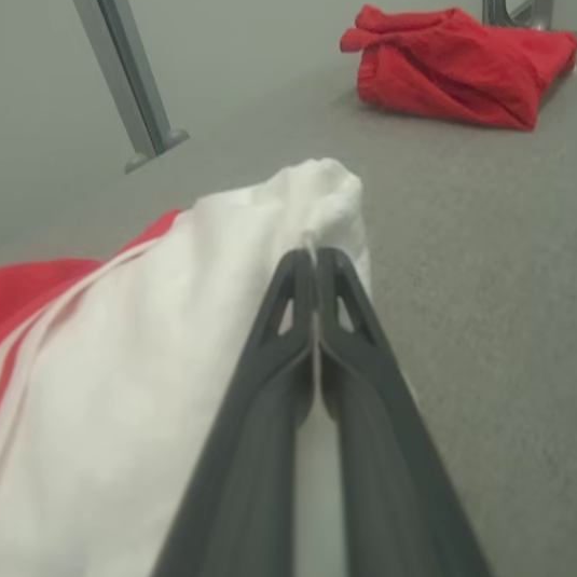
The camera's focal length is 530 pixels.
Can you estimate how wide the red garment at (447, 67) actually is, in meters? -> About 0.069 m across.
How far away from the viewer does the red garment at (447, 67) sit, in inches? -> The red garment at (447, 67) sits about 14.1 in away.
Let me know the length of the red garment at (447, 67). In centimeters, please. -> Probably 15.9 cm.
